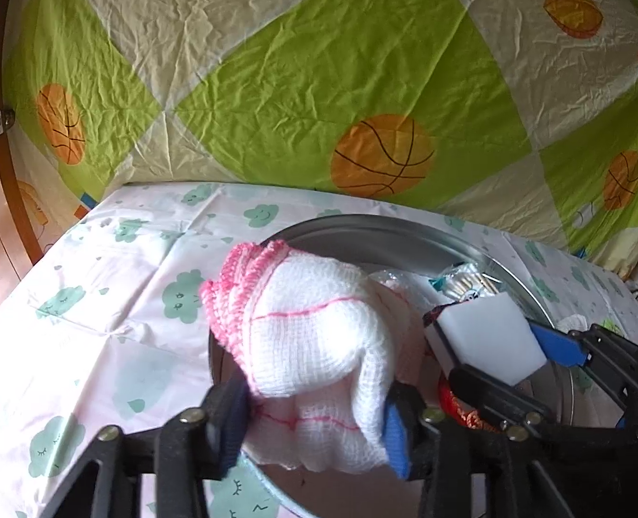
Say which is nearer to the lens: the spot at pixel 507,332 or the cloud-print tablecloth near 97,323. the spot at pixel 507,332
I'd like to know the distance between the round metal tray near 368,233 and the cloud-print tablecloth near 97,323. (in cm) roughly 27.8 cm
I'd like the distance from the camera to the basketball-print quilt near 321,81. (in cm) roughly 32.2 cm
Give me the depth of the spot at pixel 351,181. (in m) roughly 0.427 m
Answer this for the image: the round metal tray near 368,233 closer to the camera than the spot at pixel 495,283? nope
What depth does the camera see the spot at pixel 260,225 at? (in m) roughly 0.369 m
